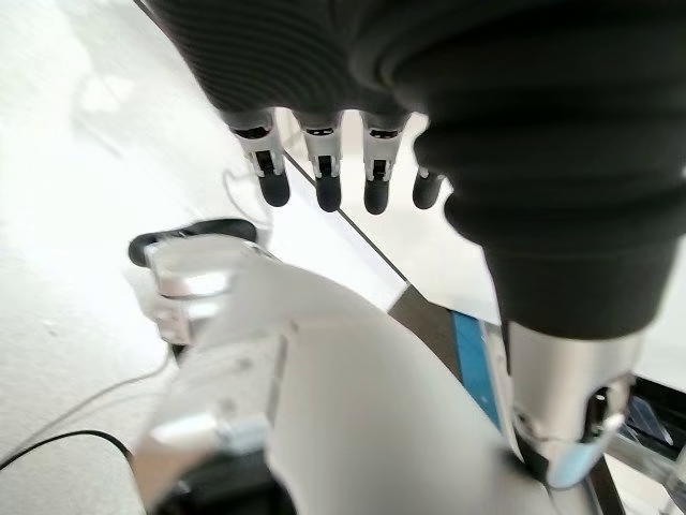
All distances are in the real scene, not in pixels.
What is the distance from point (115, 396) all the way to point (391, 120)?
64.1 centimetres

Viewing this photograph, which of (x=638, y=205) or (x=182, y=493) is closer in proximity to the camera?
(x=638, y=205)

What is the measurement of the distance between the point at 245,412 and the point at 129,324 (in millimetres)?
553

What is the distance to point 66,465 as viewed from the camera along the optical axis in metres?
0.534

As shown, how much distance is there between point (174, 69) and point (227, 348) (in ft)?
1.943

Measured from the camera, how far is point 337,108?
95 mm

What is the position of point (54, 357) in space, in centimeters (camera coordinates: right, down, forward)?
(-45.0, 12.3, 51.0)

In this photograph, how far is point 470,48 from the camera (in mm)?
48

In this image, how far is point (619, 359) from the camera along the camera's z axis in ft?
0.217

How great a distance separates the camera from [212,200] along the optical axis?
1.952ft

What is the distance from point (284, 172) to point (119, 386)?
581 mm

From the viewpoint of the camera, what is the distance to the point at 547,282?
0.062m

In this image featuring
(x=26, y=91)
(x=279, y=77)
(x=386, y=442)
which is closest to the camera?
(x=279, y=77)

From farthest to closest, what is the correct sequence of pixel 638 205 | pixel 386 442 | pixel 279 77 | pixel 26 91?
pixel 26 91, pixel 386 442, pixel 279 77, pixel 638 205

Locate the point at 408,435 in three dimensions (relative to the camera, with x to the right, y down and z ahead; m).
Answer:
(0.018, 0.048, 0.102)

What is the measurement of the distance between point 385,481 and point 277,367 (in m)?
0.054

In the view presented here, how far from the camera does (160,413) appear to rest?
120 mm

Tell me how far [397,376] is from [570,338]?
6.3 centimetres

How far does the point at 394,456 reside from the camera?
9.7 cm

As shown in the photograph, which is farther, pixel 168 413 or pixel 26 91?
pixel 26 91

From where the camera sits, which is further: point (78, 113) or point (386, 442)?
point (78, 113)

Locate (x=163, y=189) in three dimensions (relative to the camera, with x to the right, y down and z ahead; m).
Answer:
(-0.309, -0.145, 0.557)

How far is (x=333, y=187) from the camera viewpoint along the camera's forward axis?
182mm
